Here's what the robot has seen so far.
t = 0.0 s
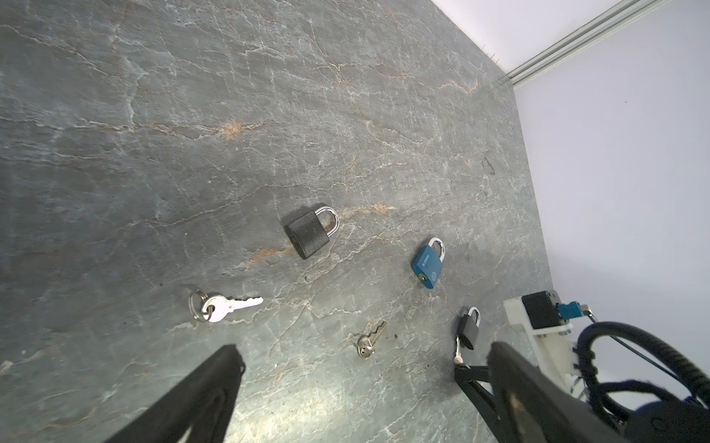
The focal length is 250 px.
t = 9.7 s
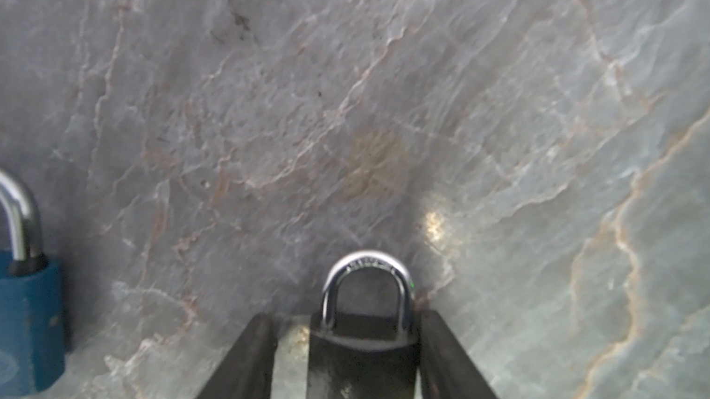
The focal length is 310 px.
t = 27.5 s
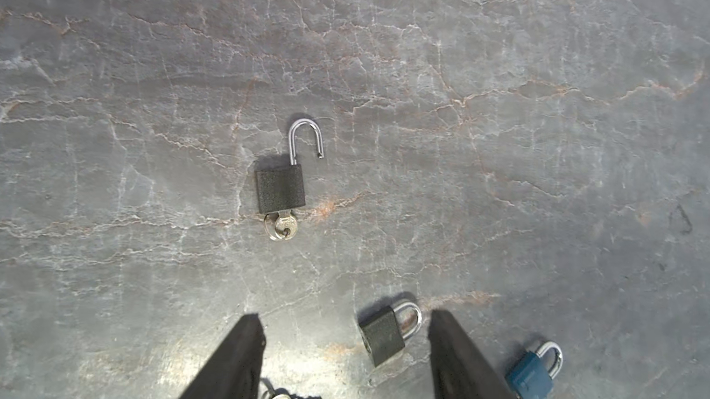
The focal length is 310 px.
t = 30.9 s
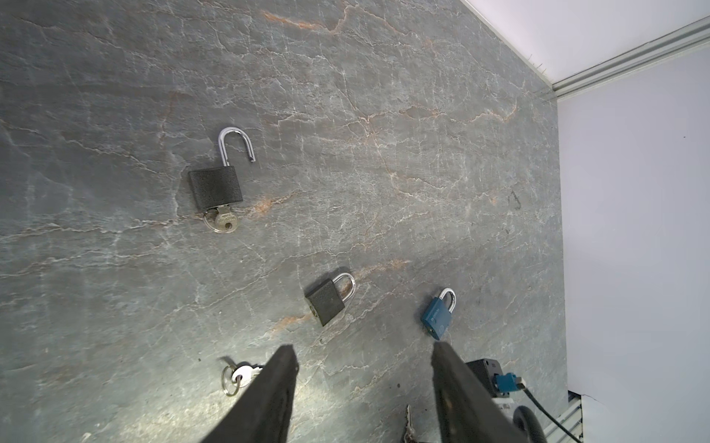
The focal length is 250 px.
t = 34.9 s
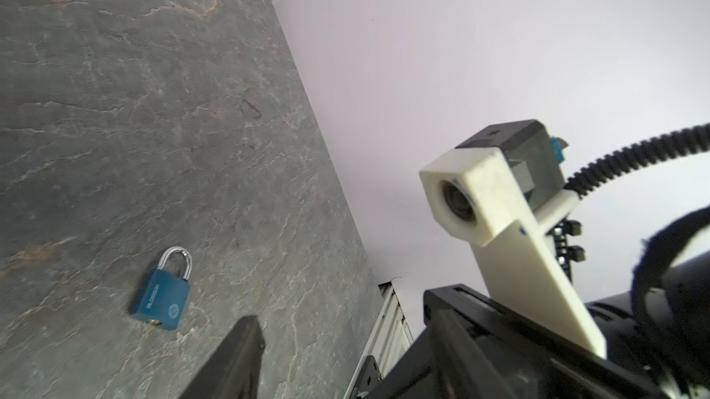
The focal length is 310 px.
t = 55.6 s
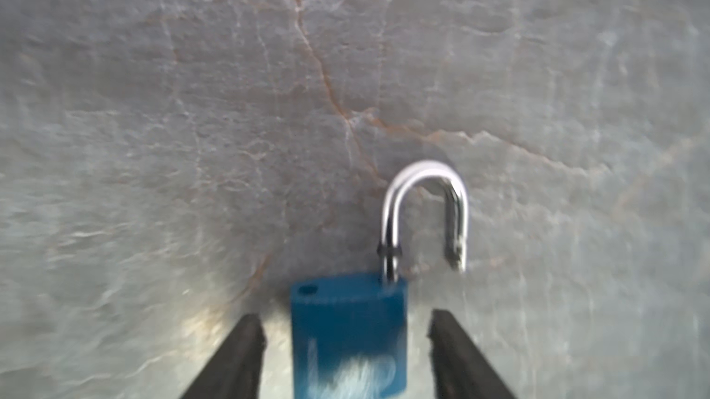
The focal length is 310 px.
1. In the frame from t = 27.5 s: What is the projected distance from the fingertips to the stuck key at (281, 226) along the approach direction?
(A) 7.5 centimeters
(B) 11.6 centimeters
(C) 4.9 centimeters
B
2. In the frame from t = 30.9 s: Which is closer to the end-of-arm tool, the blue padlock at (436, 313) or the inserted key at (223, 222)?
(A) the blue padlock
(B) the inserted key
B
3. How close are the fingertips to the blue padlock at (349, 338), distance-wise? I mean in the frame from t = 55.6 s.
0.5 centimeters
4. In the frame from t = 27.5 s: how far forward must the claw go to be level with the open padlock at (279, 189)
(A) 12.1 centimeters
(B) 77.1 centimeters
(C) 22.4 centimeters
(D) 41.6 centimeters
A
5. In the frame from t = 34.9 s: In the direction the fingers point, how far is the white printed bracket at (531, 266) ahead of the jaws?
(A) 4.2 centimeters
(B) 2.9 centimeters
B
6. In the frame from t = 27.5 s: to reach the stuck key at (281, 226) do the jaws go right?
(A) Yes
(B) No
B
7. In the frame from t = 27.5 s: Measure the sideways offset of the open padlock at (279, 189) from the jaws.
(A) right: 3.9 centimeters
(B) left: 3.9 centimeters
B
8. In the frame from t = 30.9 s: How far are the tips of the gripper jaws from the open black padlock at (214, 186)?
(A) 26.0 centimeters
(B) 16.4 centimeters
B
